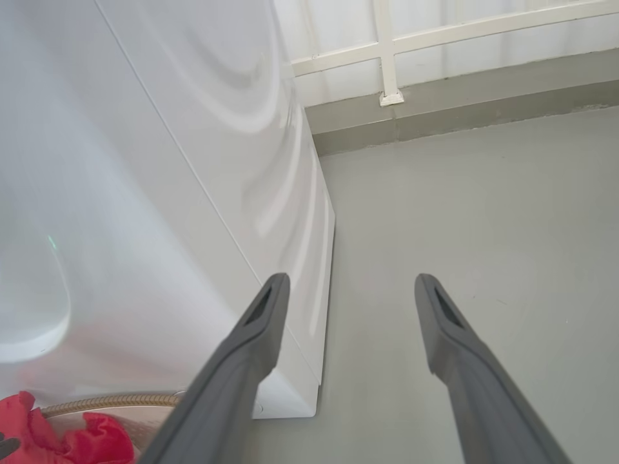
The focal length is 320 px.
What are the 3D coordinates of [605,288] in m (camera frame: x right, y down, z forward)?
(0.451, 0.087, 0.428)

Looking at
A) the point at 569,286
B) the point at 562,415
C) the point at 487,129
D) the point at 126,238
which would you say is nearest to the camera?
the point at 126,238

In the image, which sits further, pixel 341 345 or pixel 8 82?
pixel 341 345

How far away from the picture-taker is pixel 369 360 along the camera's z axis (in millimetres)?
466

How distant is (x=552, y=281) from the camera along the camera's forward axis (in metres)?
0.465

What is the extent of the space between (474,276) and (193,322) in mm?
456

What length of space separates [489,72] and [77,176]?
1.174m

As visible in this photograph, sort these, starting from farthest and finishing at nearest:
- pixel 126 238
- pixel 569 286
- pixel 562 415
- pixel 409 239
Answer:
pixel 409 239, pixel 569 286, pixel 562 415, pixel 126 238

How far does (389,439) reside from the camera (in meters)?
0.381

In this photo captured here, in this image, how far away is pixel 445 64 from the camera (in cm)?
99.1

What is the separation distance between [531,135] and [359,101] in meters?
0.523

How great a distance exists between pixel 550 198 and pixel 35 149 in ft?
2.502

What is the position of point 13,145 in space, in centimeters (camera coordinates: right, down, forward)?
(-15.1, -4.4, 16.8)

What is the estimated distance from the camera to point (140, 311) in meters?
0.263

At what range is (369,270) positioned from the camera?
60.2 cm

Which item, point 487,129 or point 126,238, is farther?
point 487,129

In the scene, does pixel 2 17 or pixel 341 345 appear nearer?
pixel 2 17

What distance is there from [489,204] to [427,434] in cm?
47.0

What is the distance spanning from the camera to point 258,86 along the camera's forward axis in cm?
36.2

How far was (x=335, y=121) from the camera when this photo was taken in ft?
3.197

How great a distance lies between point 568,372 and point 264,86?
20.79 inches

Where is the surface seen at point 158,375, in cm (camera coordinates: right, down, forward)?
(-15.7, 15.1, 34.3)

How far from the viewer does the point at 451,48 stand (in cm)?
95.8
